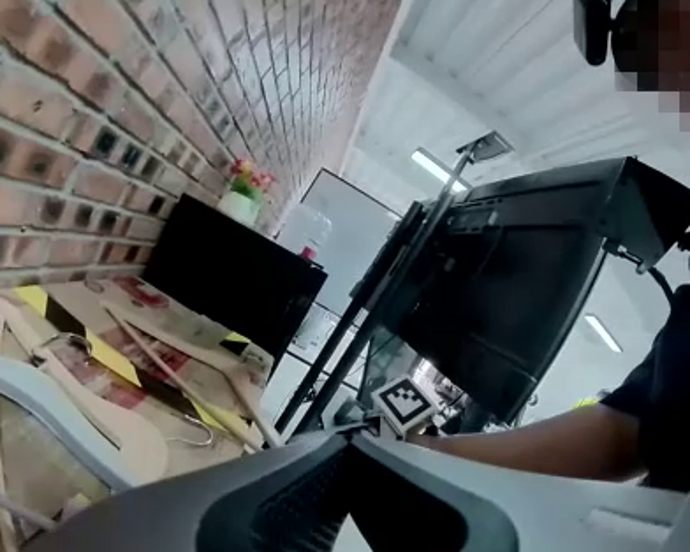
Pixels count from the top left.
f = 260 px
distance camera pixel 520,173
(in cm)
About 215.5 centimeters

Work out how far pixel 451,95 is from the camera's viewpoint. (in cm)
About 185.0 centimeters

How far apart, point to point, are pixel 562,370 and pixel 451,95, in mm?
About 4397 millimeters

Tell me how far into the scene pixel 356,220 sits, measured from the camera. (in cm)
About 194.1 centimeters

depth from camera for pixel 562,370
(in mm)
About 3516 millimeters

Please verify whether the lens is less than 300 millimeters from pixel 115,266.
No

